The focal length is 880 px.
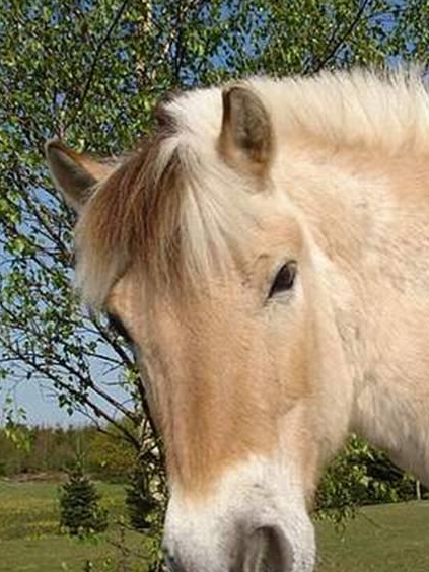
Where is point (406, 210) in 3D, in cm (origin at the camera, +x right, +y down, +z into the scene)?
(60, -24, 276)

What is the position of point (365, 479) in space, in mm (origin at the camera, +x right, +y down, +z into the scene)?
(1477, 1887, 8505)

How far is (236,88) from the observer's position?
2.61 m

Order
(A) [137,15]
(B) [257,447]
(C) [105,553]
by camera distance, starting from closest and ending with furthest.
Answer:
(B) [257,447] < (A) [137,15] < (C) [105,553]

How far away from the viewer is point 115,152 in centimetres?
820

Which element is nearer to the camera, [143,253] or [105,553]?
[143,253]

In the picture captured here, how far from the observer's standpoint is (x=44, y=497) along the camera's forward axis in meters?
55.0

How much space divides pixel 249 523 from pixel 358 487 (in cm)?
738

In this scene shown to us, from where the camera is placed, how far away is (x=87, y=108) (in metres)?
8.38

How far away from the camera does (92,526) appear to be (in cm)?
879

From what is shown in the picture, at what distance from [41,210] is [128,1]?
2247 mm

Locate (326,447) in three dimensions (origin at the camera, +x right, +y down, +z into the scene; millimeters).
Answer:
(343, 498, 2684)

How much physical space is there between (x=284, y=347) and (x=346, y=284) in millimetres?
336

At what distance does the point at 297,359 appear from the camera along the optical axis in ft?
8.32

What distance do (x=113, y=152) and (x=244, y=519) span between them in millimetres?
6307

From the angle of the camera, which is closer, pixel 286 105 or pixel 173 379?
pixel 173 379

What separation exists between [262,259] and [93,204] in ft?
2.05

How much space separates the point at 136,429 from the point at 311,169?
699 cm

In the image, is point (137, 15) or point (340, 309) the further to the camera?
point (137, 15)

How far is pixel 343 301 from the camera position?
269 centimetres

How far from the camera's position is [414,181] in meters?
2.81

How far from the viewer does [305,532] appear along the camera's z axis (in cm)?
238

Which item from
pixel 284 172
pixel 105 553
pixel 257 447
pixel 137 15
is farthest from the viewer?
pixel 105 553
